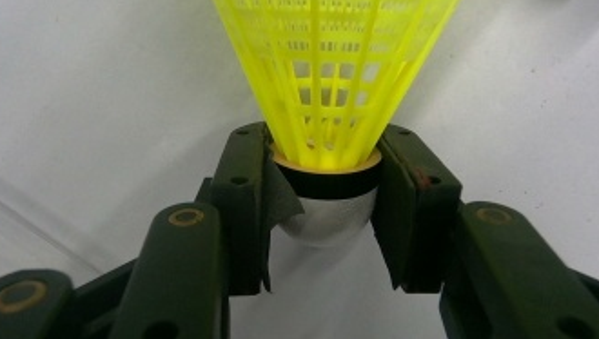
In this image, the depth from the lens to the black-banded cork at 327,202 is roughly 0.087 m.
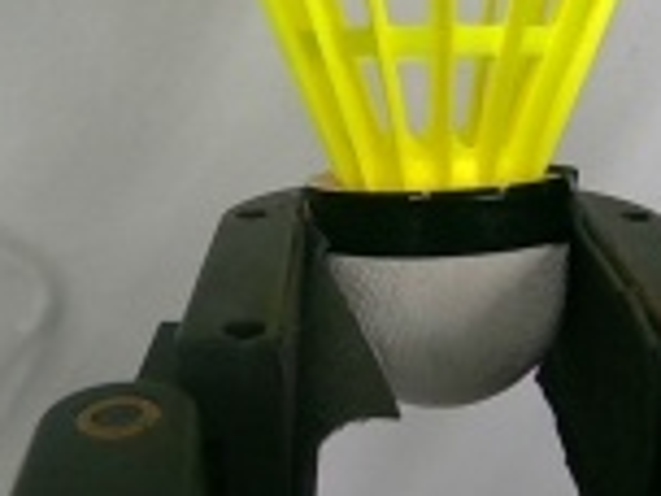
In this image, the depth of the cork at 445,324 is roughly 0.094 m.
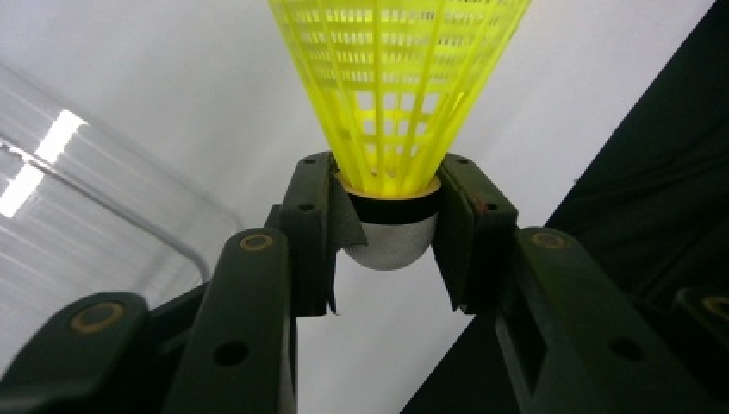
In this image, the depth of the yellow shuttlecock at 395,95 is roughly 0.080 m.
